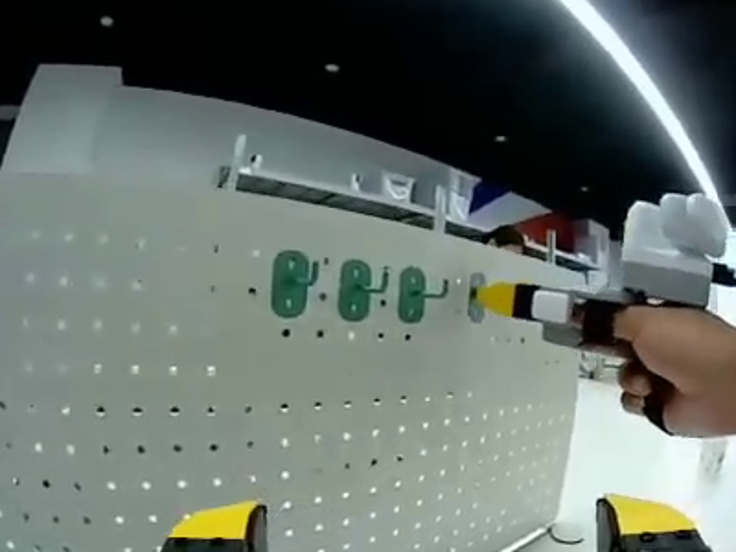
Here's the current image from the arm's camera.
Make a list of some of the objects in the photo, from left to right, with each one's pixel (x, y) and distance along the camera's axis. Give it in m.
1. green hook: [293, 275]; 0.251 m
2. green hook: [356, 293]; 0.283 m

